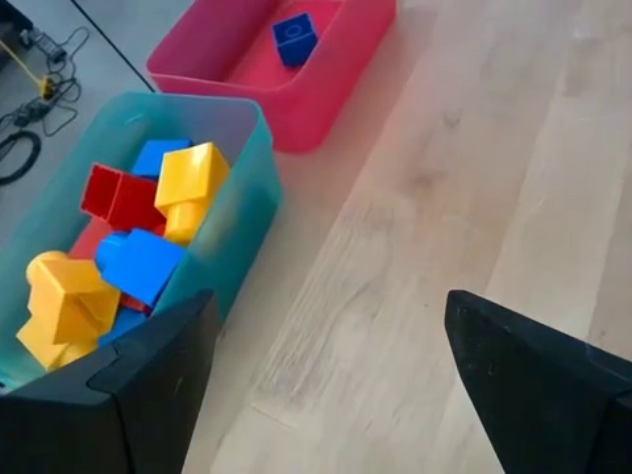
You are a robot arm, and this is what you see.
Question: How far apart are the jaw tips and the blue block at (138, 269)?
Answer: 0.129 meters

Question: How far apart are the jaw tips and the small blue cube at (294, 32)?
Answer: 0.301 meters

